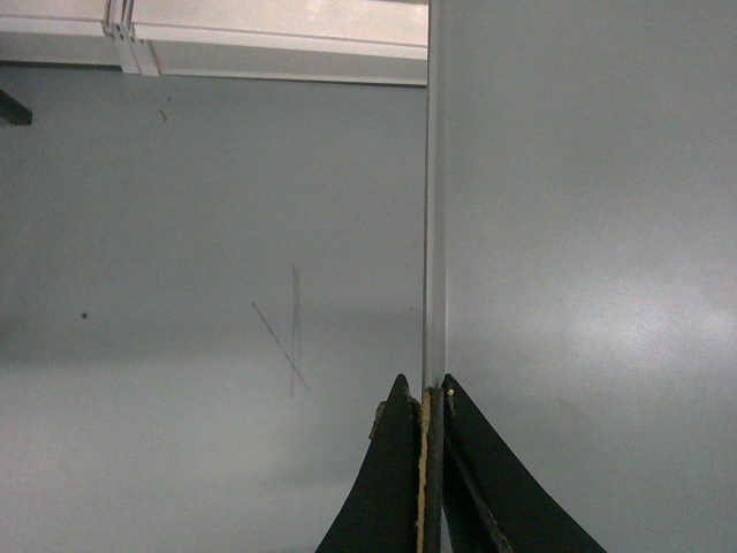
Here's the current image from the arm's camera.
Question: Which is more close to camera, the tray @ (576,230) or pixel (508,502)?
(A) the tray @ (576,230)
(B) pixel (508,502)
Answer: B

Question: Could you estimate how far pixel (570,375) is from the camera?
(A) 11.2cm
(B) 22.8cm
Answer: A

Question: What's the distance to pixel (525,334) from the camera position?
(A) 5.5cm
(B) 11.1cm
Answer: B

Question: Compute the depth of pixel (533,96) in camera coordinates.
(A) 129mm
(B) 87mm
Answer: A

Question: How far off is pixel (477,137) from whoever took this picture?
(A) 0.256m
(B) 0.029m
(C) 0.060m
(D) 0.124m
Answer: D

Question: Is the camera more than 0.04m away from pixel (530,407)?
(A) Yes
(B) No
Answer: A

